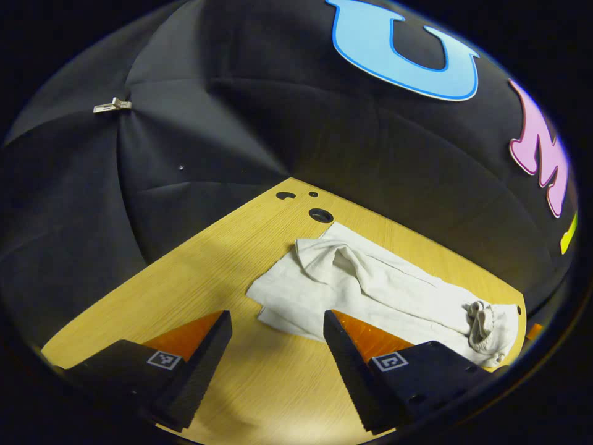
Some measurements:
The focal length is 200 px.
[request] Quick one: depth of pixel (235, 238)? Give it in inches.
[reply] 12.0 inches
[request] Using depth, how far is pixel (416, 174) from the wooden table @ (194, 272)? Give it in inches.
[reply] 17.9 inches
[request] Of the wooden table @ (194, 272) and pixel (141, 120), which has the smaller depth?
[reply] The wooden table @ (194, 272)
